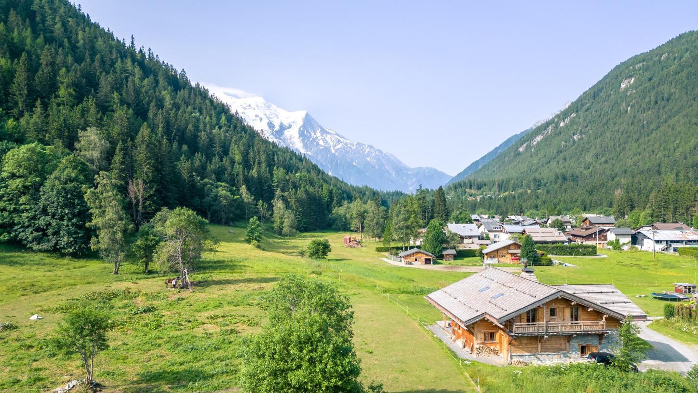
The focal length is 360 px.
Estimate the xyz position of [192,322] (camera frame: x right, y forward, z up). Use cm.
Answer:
(-1466, 3403, -1184)

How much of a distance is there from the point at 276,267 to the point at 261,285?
1333cm

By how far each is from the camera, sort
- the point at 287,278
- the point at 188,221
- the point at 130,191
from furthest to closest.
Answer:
the point at 130,191, the point at 188,221, the point at 287,278

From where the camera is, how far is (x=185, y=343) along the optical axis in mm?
28938

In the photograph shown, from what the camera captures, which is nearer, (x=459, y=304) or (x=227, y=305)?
(x=459, y=304)

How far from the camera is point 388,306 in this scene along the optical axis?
44.1m

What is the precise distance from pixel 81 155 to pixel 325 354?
278 ft

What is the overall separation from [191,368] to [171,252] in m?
27.7

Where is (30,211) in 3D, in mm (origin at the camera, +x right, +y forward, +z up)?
(-49503, 56531, -2390)

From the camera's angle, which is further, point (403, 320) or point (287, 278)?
point (403, 320)

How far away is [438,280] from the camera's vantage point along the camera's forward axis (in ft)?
212

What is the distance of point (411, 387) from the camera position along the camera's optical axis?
75.0ft

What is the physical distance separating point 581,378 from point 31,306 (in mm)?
46984

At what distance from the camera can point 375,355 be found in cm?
2836

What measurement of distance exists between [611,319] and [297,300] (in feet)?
86.8

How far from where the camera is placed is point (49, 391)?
20469 mm

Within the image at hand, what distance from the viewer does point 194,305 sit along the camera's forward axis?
130 ft

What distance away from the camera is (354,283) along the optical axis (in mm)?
57094

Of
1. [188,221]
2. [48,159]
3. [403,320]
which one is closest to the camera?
[403,320]

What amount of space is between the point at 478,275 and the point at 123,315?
35.4 meters

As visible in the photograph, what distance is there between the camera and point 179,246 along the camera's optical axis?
1919 inches

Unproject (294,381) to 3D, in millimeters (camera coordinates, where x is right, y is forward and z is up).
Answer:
(-2247, 14852, -7576)

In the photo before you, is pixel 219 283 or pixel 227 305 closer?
pixel 227 305
